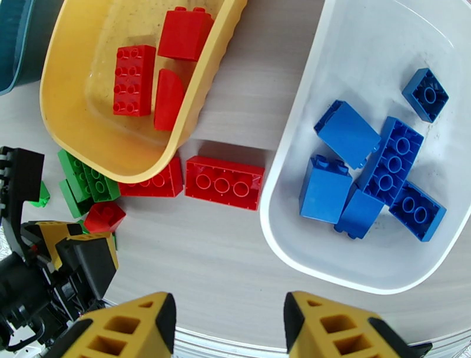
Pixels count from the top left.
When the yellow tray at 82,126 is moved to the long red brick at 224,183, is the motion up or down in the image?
down
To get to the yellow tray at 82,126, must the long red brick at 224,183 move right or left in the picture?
left
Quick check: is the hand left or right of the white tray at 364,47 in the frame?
left
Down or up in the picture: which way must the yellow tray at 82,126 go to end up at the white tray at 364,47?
up
